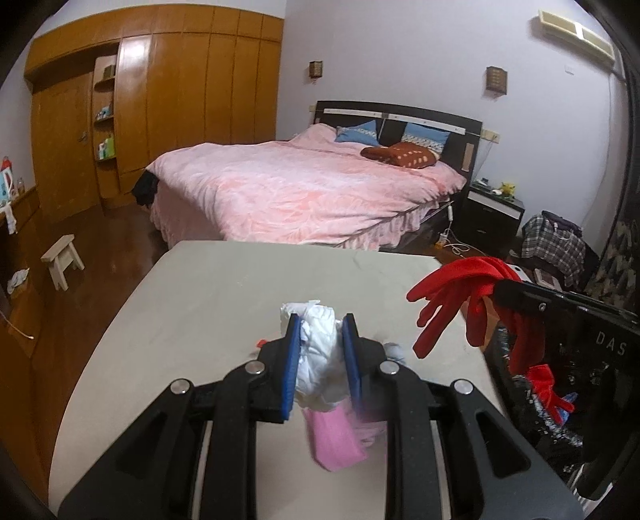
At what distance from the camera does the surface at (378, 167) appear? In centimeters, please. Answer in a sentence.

In camera coordinates, the surface at (378, 167) has a depth of 137.3 centimeters.

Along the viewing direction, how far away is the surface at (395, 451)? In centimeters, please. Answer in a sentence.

The distance from the camera to the surface at (395, 451) is 4.5 centimeters.

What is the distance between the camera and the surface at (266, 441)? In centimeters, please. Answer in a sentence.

The distance from the camera to the surface at (266, 441) is 18.8 centimeters.

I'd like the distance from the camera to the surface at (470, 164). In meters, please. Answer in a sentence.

Along the camera's viewing axis, the surface at (470, 164) is 1.747 meters out.

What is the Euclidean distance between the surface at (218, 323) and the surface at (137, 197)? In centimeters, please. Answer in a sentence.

A string stretched from the surface at (218, 323) to the surface at (137, 197) would measure 167.3 centimeters.

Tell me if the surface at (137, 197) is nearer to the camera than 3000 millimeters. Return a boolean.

true

